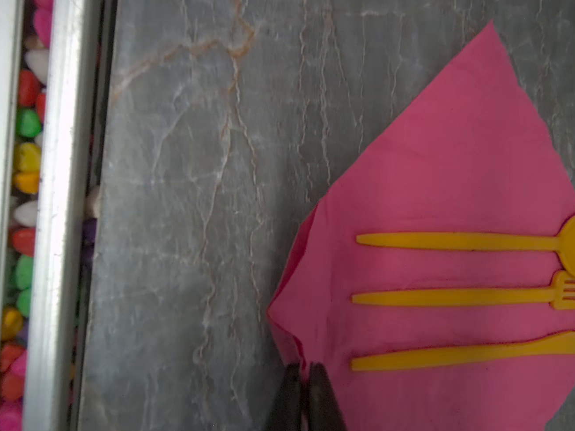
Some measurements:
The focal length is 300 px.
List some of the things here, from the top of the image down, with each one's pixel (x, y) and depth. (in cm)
1. colorful pebble: [37, 60], 9.7 cm
2. colorful pebble: [29, 86], 9.7 cm
3. colorful pebble: [29, 125], 9.9 cm
4. colorful pebble: [27, 156], 9.9 cm
5. colorful pebble: [27, 182], 10.0 cm
6. colorful pebble: [25, 215], 10.1 cm
7. colorful pebble: [23, 240], 10.1 cm
8. colorful pebble: [23, 274], 10.4 cm
9. colorful pebble: [12, 320], 10.2 cm

